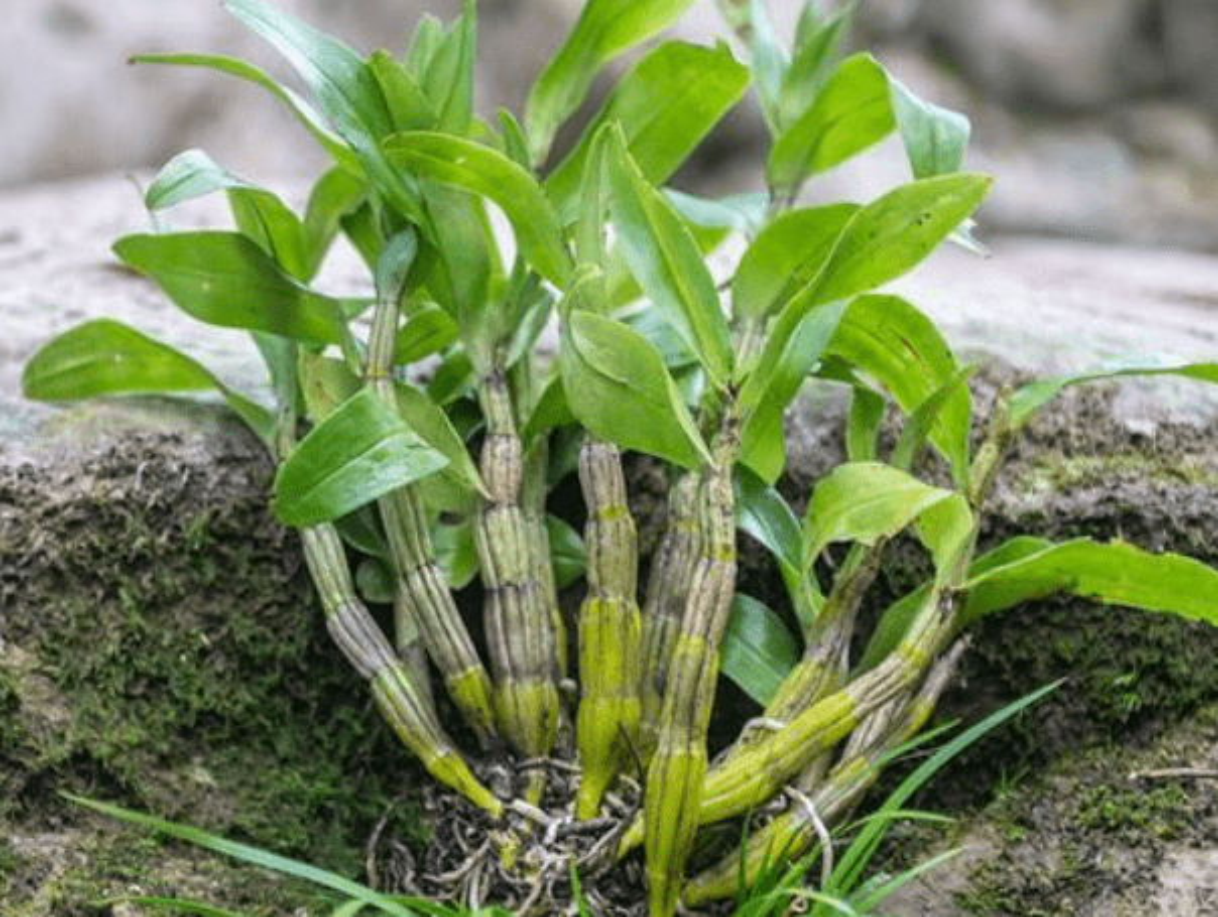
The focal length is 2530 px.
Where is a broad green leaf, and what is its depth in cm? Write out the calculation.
Location: (668, 265)
Opposite edges: (612, 146), (726, 377)
Span in pixels = √((726 - 612)² + (377 - 146)²) = 258 px
True span ≈ 8.0 cm
Distance = focal length × true span / span in pixels = 2530 × 8.0 / 258 = 78.4 cm
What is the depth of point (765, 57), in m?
0.920
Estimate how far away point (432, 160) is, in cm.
79.7
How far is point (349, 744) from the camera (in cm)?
87.4
